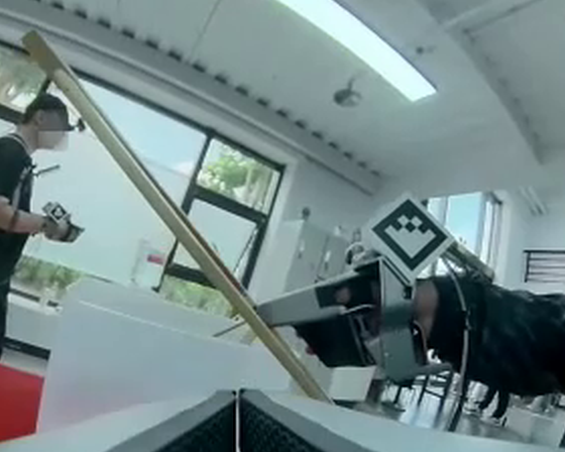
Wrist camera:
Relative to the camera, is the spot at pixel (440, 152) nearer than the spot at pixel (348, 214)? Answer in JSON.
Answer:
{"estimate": true}
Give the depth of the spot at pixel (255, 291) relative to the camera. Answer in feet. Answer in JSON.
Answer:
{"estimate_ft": 10.3}
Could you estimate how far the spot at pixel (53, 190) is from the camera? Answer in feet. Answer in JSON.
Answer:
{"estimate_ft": 8.0}
